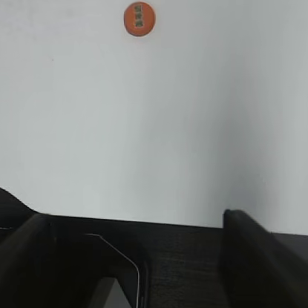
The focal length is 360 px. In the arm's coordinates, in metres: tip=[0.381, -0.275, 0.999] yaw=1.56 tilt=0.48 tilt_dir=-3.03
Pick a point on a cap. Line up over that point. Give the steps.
Cap: at (138, 17)
Going straight down, the gripper lands at: (148, 203)
Offset right in the image ≈ -0.008 m
Offset up in the image ≈ 0.172 m
Image right, in the arm's axes = (cos(yaw), sin(yaw)) = (cos(1.56), sin(1.56)) = (0.011, 1.000)
Image up, in the arm's axes = (-sin(yaw), cos(yaw)) = (-1.000, 0.011)
Move = offset right × image right + offset up × image up = -0.008 × (0.011, 1.000) + 0.172 × (-1.000, 0.011) = (-0.172, -0.006) m
New position = tip + move = (0.381, -0.275) + (-0.172, -0.006) = (0.209, -0.281) m
Distance to move = √((-0.172)² + (-0.006)²) = 0.172 m
Lined up already (within 0.02 m)? 0.172 ≥ 0.02, so no
